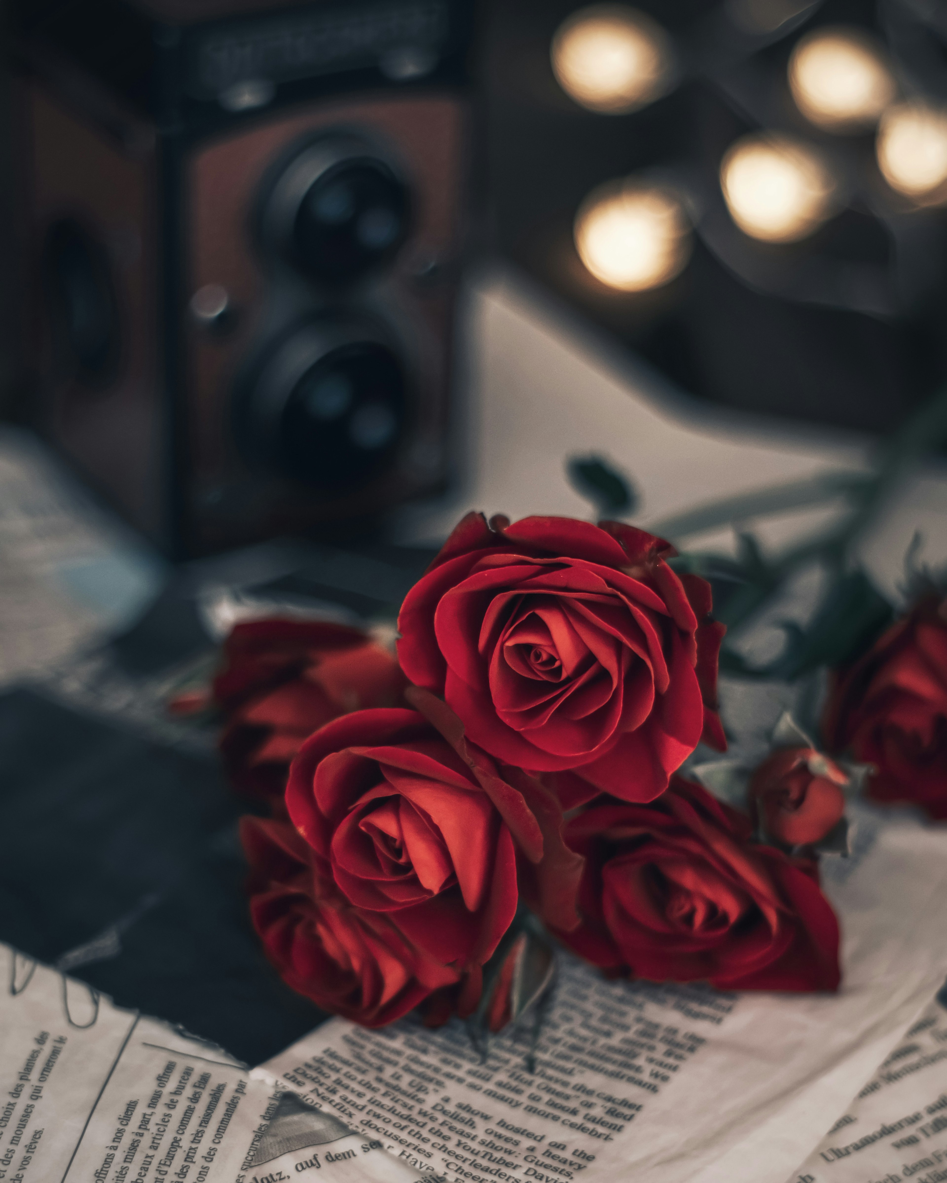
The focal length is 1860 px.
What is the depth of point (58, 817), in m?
0.438
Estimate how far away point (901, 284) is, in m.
0.630
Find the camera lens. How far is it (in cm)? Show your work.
Location: (327, 406)
Endpoints: (269, 466), (388, 342)
Apparent size = √((388 − 269)² + (466 − 342)²) = 172 px
Actual size ≈ 4.8 cm
Depth = focal length × actual size ÷ apparent size = 1860 × 4.8 ÷ 172 = 51.9 cm
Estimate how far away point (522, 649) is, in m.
0.347
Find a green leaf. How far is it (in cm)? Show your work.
Location: (837, 628)
Endpoints: (778, 677), (877, 592)
Apparent size = √((877 − 778)² + (677 − 592)²) = 130 px
Actual size ≈ 2.9 cm
Depth = focal length × actual size ÷ apparent size = 1860 × 2.9 ÷ 130 = 41.5 cm
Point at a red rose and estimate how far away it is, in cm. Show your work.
Location: (568, 651)
Endpoints: (424, 575), (725, 741)
Apparent size = √((725 − 424)² + (741 − 575)²) = 344 px
Actual size ≈ 6.3 cm
Depth = focal length × actual size ÷ apparent size = 1860 × 6.3 ÷ 344 = 34.1 cm
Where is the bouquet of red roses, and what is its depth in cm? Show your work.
Location: (546, 780)
Endpoints: (238, 786), (942, 756)
Apparent size = √((942 − 238)² + (786 − 756)²) = 705 px
Actual size ≈ 13.5 cm
Depth = focal length × actual size ÷ apparent size = 1860 × 13.5 ÷ 705 = 35.6 cm
